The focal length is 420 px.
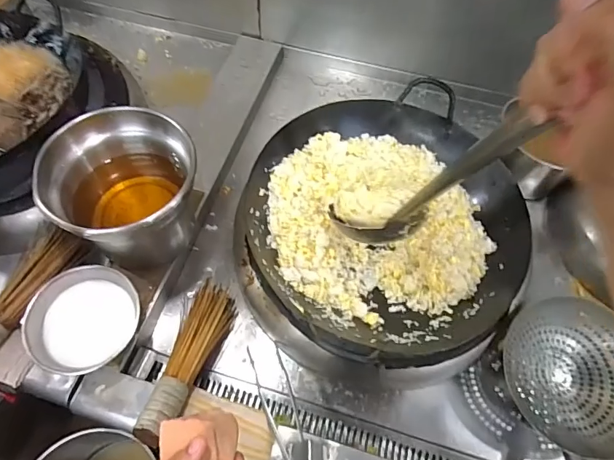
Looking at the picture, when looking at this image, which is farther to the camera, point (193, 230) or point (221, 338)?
point (193, 230)

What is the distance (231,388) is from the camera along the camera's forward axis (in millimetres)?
726

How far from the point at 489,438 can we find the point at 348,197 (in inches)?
18.15

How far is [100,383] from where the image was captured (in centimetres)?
65.1

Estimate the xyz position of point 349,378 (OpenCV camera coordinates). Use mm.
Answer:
(74, 258, 739)

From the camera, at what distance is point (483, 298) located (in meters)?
0.635

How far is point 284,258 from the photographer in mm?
650

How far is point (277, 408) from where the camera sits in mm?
708

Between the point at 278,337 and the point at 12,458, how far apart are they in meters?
1.100

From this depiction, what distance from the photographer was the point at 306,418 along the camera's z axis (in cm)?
70.8

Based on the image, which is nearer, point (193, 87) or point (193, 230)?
point (193, 230)

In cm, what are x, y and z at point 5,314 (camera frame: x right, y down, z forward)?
(-49.2, 13.7, 66.5)

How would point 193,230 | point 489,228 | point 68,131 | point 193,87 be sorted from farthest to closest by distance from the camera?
point 193,87 > point 193,230 > point 489,228 > point 68,131

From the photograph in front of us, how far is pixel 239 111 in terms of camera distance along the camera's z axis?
92.5cm

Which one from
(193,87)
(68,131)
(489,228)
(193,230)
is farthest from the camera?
(193,87)

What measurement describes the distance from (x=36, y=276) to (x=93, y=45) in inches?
21.38

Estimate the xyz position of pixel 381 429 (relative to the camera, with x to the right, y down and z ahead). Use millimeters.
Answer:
(123, 332, 708)

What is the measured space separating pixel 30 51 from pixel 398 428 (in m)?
1.034

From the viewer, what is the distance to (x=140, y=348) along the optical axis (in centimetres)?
70.3

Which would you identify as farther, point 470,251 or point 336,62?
point 336,62

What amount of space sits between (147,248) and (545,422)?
0.699m

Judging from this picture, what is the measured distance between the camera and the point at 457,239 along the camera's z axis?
0.696m

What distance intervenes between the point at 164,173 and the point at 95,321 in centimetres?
27.3
